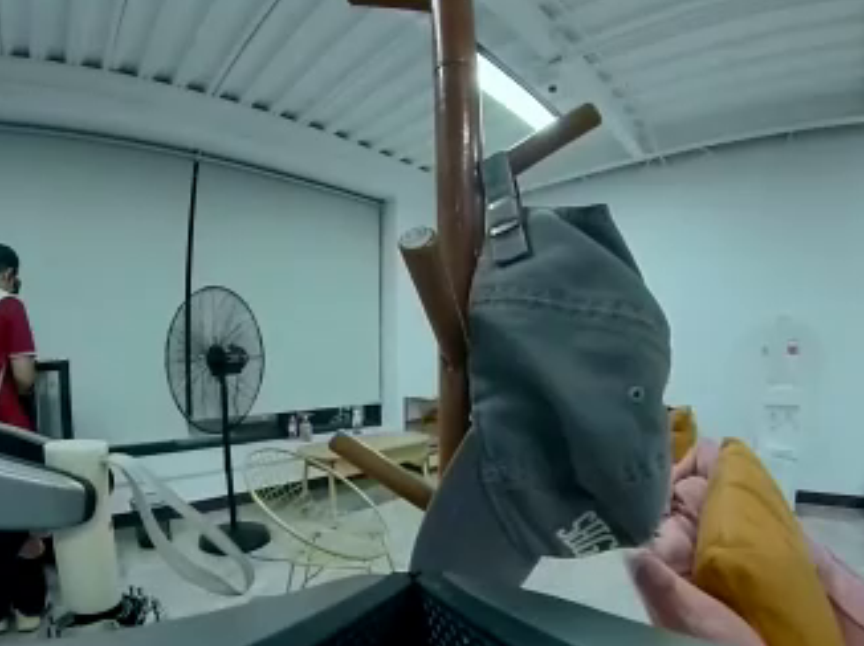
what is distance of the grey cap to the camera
18.6 centimeters.

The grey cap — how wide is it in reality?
9.5 centimeters.

